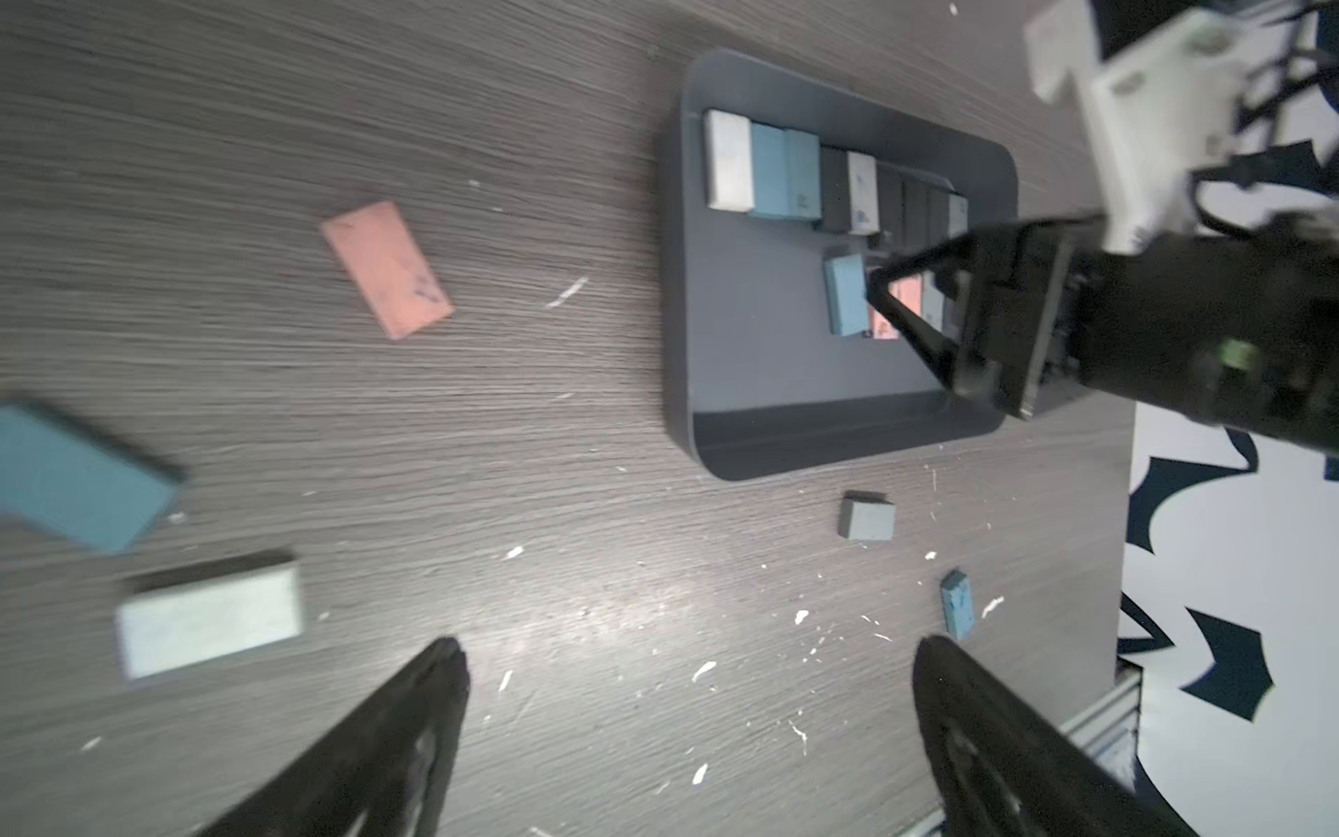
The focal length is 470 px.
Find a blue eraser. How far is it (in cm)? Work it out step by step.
Location: (955, 588)
Opposite edges: (953, 571), (962, 638)
Size in pixels = √((962 − 953)² + (638 − 571)²) = 68 px
Actual size ≈ 5.3 cm
Distance from the camera = focal length × actual size ÷ size in pixels = 470 × 5.3 ÷ 68 = 36.6 cm
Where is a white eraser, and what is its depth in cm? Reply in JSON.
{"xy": [727, 126], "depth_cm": 24.4}
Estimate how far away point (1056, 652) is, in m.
0.491
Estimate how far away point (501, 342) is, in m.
0.210
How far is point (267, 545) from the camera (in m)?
0.175
